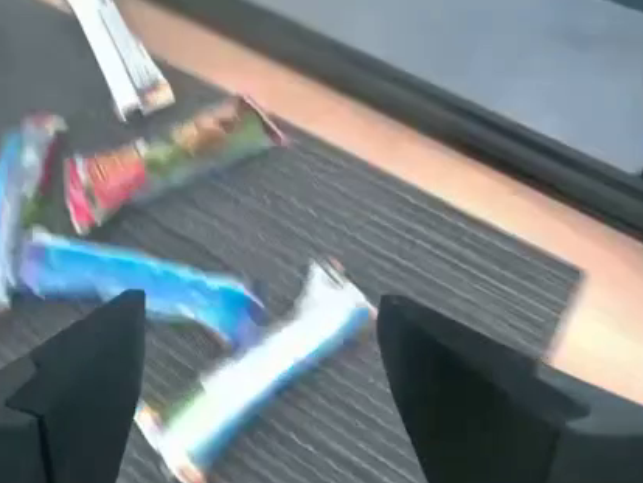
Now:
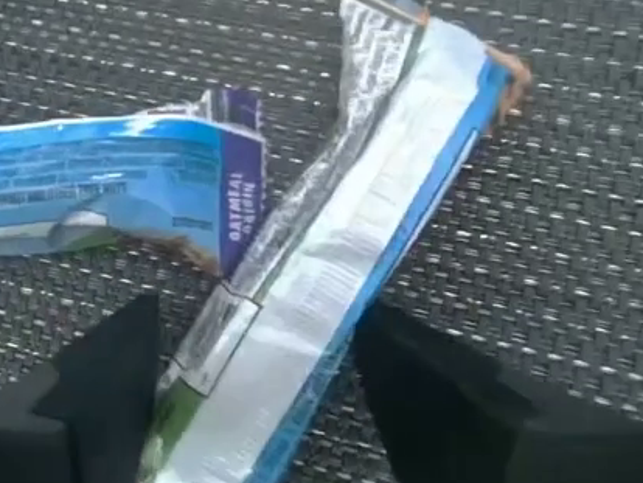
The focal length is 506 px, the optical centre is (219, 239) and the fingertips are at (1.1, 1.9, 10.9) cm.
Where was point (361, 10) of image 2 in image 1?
[320, 272]
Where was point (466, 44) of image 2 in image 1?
[352, 300]
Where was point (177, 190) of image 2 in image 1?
[223, 314]
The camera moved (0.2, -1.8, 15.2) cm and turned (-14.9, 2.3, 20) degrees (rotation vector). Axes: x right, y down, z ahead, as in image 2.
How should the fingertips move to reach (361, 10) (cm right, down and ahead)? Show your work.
Match in image 1: (320, 272)
Lens distortion: small
With the camera's turn undone = (320, 272) rotated by (14.9, -2.3, -20) degrees = (284, 108)
Shift in y = 108 − 10 = 98 px
Pixels from centre = 108 − 239 = -131 px
Depth = (focal length × move down − pixels from centre × move ahead) ÷ shift = (506 × (-1.8) − (-131) × 15.2) ÷ 98 = (-910.8 − (-1991.2)) ÷ 98 = 1080.4 ÷ 98 = 11.0 cm
Right of the camera = (x − centre x) × depth ÷ focal length = (361 − 219) × 11.0 ÷ 506 = 3.1 cm
Down from the camera = (y − centre y) × depth ÷ focal length = (10 − 239) × 11.0 ÷ 506 = -5.0 cm
From the fingertips = (right, down, depth) − fingertips = (3.1, -5.0, 11.0) − (1.1, 1.9, 10.9) = (2.0, -6.9, 0.1) cm
If I closed now, would that point be between the fingertips? no
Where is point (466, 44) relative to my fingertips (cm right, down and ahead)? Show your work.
Match in image 1: (352, 300)
Lens distortion: small
With the camera's turn undone = (352, 300) rotated by (14.9, -2.3, -20) degrees = (322, 124)
Shift in x = 322 − 466 = -144 px
Pixels from centre = 322 − 219 = 103 px
Depth = (focal length × move right − pixels from centre × move ahead) ÷ shift = (506 × 0.2 − 103 × 15.2) ÷ (-144) = (101.2 − 1565.6) ÷ (-144) = -1464.4 ÷ (-144) = 10.2 cm
Right of the camera = (x − centre x) × depth ÷ focal length = (466 − 219) × 10.2 ÷ 506 = 5.0 cm
Down from the camera = (y − centre y) × depth ÷ focal length = (44 − 239) × 10.2 ÷ 506 = -3.9 cm
From the fingertips = (right, down, depth) − fingertips = (5.0, -3.9, 10.2) − (1.1, 1.9, 10.9) = (3.9, -5.8, -0.7) cm
If I closed now, would that point be between the fingertips? no
